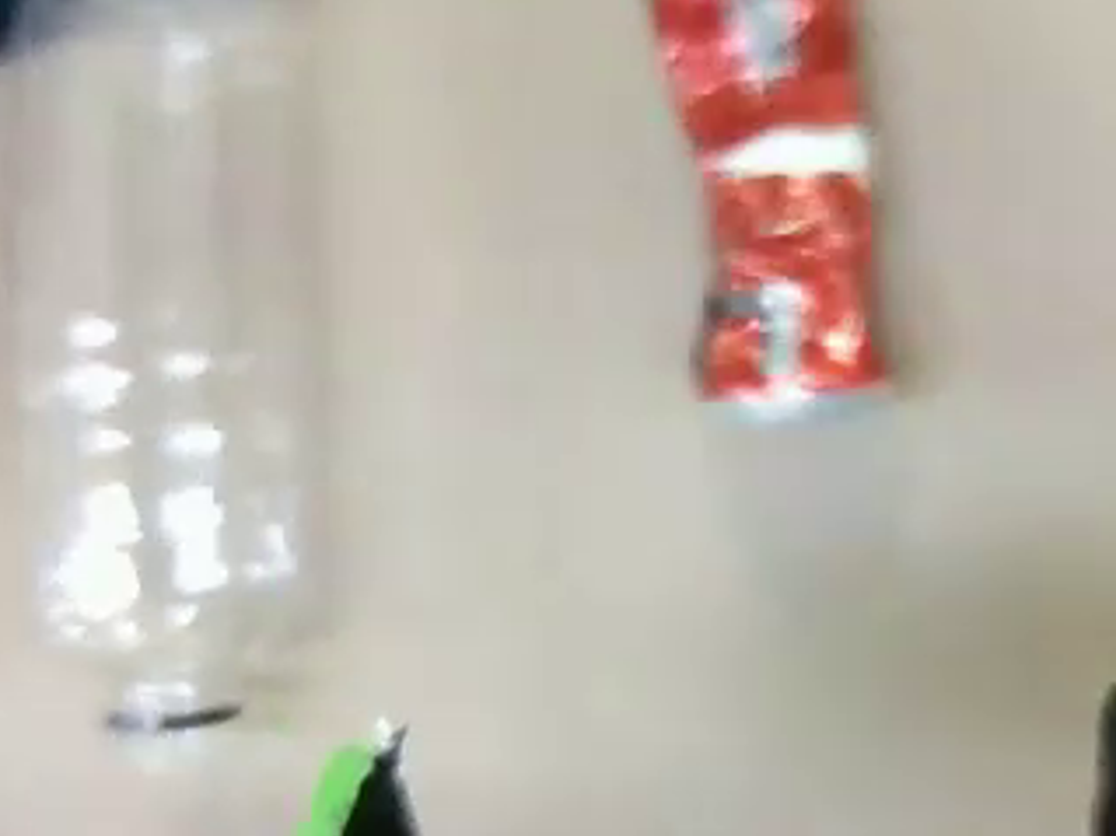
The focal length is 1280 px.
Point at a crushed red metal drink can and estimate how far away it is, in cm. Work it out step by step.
Pixel: (753, 8)
Endpoints: (702, 164), (869, 143)
Apparent size = sqrt((869 - 702)**2 + (164 - 143)**2) = 168 px
True size ~ 4.2 cm
Distance from the camera = focal length * true size / apparent size = 1280 * 4.2 / 168 = 32.0 cm
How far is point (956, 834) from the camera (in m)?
0.34
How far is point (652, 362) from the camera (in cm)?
35.5
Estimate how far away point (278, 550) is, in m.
0.37
